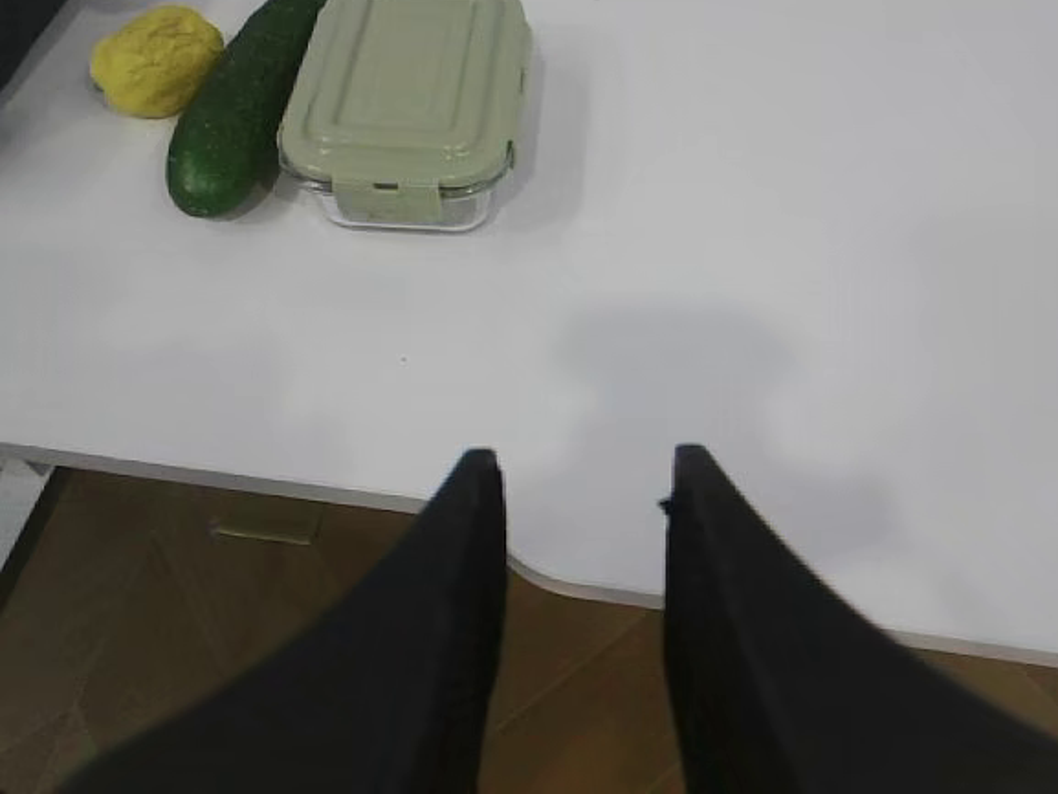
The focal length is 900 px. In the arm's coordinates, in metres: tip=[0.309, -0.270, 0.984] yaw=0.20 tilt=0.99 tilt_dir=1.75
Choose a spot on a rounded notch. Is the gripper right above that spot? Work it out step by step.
Rounded notch: at (552, 580)
Where the gripper would land: (558, 750)
Error right in the picture ≈ -0.002 m
Error up in the picture ≈ 0.062 m
Picture right, in the arm's axes = (cos(yaw), sin(yaw)) = (cos(0.20), sin(0.20)) = (0.980, 0.199)
Picture up, in the arm's axes = (-sin(yaw), cos(yaw)) = (-0.199, 0.980)
Move = error right × picture right + error up × picture up = -0.002 × (0.980, 0.199) + 0.062 × (-0.199, 0.980) = (-0.014, 0.060) m
Goal = tip + move = (0.309, -0.270) + (-0.014, 0.060) = (0.295, -0.210) m
Distance to move = √((-0.014)² + 0.060²) = 0.062 m
Lined up (within 0.02 m)? 0.062 ≥ 0.02, so no
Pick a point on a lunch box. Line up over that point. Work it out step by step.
Lunch box: at (407, 98)
Where the gripper would land: (558, 750)
Error right in the picture ≈ -0.070 m
Error up in the picture ≈ 0.272 m
Picture right, in the arm's axes = (cos(yaw), sin(yaw)) = (cos(0.20), sin(0.20)) = (0.980, 0.199)
Picture up, in the arm's axes = (-sin(yaw), cos(yaw)) = (-0.199, 0.980)
Move = error right × picture right + error up × picture up = -0.070 × (0.980, 0.199) + 0.272 × (-0.199, 0.980) = (-0.123, 0.253) m
Goal = tip + move = (0.309, -0.270) + (-0.123, 0.253) = (0.186, -0.017) m
Distance to move = √((-0.123)² + 0.253²) = 0.281 m
Lined up before moving (within 0.02 m)? 0.281 ≥ 0.02, so no
